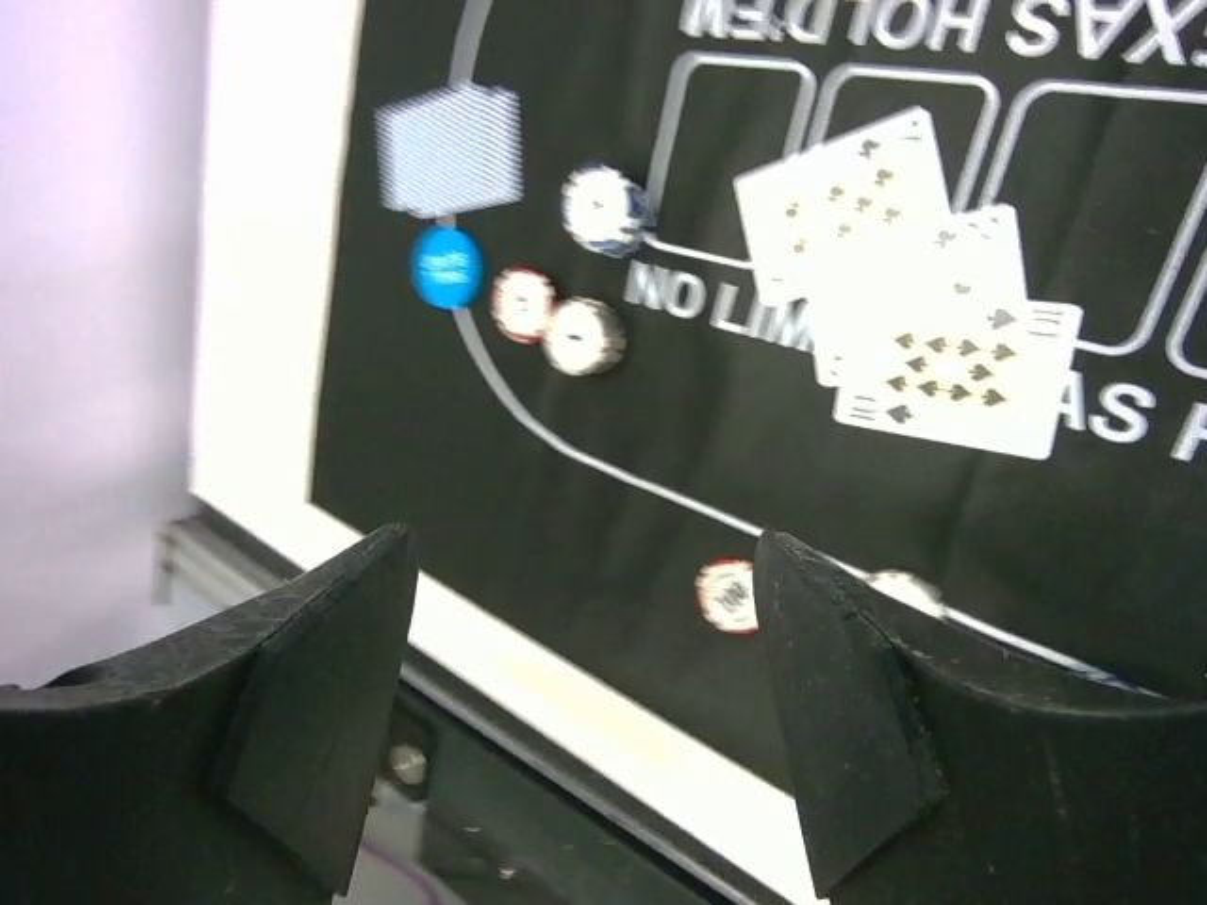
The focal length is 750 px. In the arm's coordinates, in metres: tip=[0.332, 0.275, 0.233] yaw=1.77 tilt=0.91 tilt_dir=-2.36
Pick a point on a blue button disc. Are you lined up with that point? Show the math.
Blue button disc: at (446, 264)
Going straight down, the gripper lands at: (883, 434)
Error right in the image ≈ -0.269 m
Error up in the image ≈ 0.087 m
Image right, in the arm's axes = (cos(yaw), sin(yaw)) = (cos(1.77), sin(1.77)) = (-0.198, 0.980)
Image up, in the arm's axes = (-sin(yaw), cos(yaw)) = (-0.980, -0.198)
Move = error right × image right + error up × image up = -0.269 × (-0.198, 0.980) + 0.087 × (-0.980, -0.198) = (-0.032, -0.281) m
Target = tip + move = (0.332, 0.275) + (-0.032, -0.281) = (0.300, -0.006) m
Length of the move = √((-0.032)² + (-0.281)²) = 0.283 m
Lined up (within 0.02 m)? 0.283 ≥ 0.02, so no
